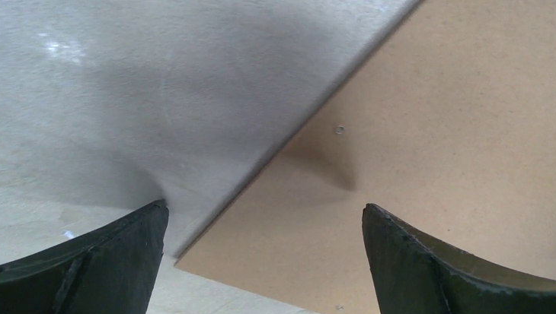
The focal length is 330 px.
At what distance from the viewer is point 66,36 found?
0.338 ft

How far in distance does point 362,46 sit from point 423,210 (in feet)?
0.35

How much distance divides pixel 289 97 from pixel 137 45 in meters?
0.06

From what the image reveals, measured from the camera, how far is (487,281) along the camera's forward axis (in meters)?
0.06

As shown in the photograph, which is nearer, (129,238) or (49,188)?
(129,238)

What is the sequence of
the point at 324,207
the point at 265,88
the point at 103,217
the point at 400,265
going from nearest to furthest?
1. the point at 400,265
2. the point at 265,88
3. the point at 103,217
4. the point at 324,207

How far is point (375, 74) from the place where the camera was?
0.13 m

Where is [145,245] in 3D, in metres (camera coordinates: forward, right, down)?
(0.120, -0.049, 0.033)

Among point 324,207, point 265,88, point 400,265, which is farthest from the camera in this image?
point 324,207

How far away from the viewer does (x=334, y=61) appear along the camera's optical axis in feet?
0.40

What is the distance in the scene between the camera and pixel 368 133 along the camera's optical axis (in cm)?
14.5

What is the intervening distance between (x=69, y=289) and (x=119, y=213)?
0.07 m

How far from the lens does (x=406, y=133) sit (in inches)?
5.88

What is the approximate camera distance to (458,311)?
0.07 m

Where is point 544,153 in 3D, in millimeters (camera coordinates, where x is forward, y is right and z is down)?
(175, 147, -2)

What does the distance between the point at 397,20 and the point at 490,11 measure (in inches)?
1.49

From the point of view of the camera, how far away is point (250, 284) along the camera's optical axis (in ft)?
0.64

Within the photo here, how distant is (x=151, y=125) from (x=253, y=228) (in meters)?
0.07

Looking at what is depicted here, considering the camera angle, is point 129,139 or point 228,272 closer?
point 129,139

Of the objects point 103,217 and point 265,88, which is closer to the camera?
point 265,88

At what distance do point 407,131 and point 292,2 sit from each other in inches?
3.11

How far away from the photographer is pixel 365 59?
4.92 inches

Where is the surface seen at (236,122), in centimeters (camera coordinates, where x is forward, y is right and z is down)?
(13.1, -1.6, -1.4)
